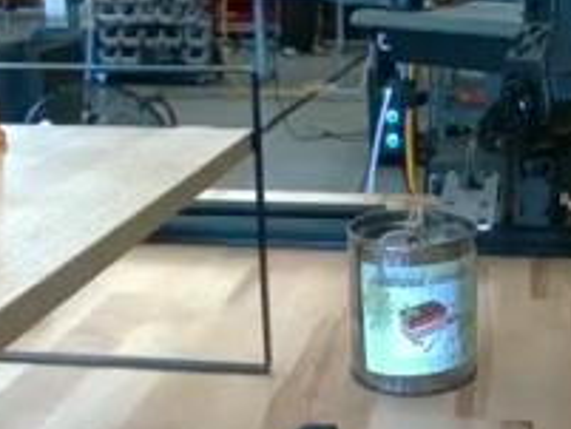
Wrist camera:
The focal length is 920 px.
The estimated depth of the spot at (552, 342) from the camera is 38.1 centimetres.
The depth of the spot at (214, 367) is 39.7 centimetres.
The spot at (220, 362) is at a depth of 40.2 centimetres.
The straight-line distance between the spot at (214, 367) and the spot at (336, 376) is 5.4 centimetres.
The spot at (336, 376) has a depth from the camera of 37.9 centimetres.
